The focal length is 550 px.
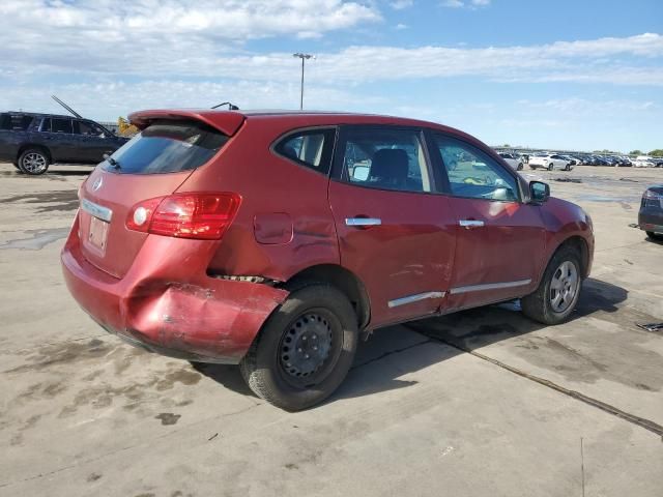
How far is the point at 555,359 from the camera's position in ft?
13.9

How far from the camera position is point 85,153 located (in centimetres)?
1705

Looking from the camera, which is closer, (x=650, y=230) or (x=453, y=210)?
(x=453, y=210)

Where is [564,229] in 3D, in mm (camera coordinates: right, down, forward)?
(2065, -170, 4906)

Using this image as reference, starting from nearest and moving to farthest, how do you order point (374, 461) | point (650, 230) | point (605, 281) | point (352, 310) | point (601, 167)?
1. point (374, 461)
2. point (352, 310)
3. point (605, 281)
4. point (650, 230)
5. point (601, 167)

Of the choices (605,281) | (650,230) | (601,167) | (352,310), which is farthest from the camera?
(601,167)

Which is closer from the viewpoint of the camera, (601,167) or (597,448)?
(597,448)

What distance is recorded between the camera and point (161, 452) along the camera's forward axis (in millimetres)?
2771

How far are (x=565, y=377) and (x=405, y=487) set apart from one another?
1863 millimetres

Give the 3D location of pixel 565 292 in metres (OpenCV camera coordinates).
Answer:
(2.19, 0.41, 5.17)

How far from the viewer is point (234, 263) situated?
286cm

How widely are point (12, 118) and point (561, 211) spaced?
16027 mm

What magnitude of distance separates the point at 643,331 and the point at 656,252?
4.90 metres

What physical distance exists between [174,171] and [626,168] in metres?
74.7

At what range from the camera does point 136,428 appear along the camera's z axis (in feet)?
9.79

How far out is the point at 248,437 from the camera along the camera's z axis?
9.70 ft

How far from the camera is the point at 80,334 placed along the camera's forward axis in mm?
4215

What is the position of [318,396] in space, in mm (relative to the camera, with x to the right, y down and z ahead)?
(-78, 887, 3320)

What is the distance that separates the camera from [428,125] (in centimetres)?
401

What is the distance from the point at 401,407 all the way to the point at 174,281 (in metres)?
1.58

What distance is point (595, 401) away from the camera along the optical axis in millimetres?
3568

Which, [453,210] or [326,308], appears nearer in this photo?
[326,308]

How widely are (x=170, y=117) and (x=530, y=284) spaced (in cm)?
324
